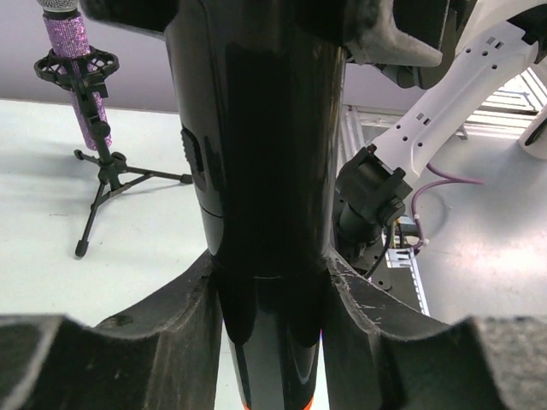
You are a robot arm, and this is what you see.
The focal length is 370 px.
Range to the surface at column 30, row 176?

Estimated at 568 millimetres.

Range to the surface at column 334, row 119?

Estimated at 89 millimetres.

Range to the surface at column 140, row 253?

Estimated at 505 millimetres.

